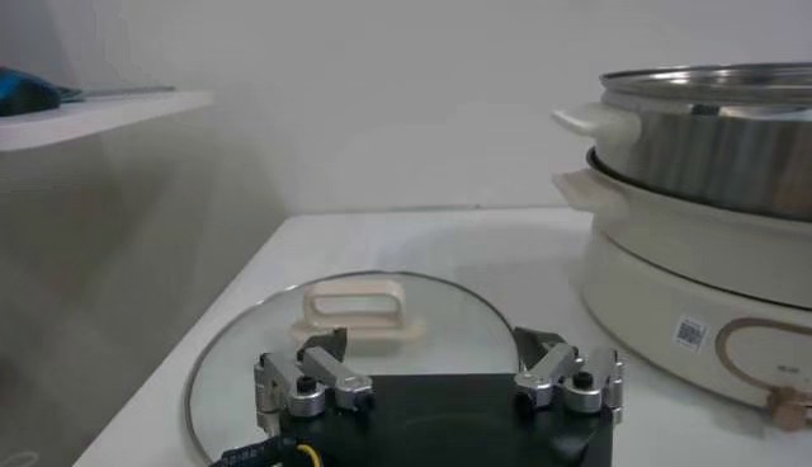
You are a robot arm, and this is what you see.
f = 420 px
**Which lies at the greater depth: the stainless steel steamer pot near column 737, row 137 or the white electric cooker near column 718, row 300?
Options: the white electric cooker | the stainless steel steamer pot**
the white electric cooker

